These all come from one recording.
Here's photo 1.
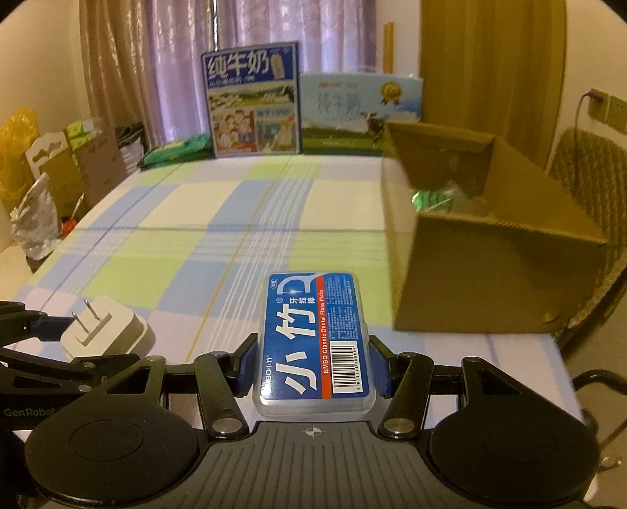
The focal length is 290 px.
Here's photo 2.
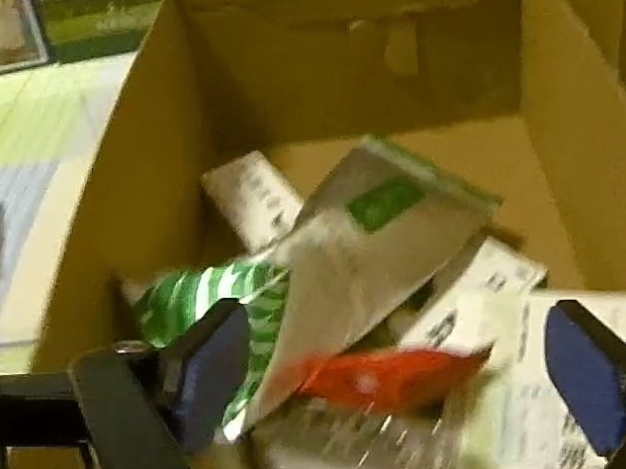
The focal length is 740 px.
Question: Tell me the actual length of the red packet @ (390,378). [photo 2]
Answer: I'd say 0.065 m.

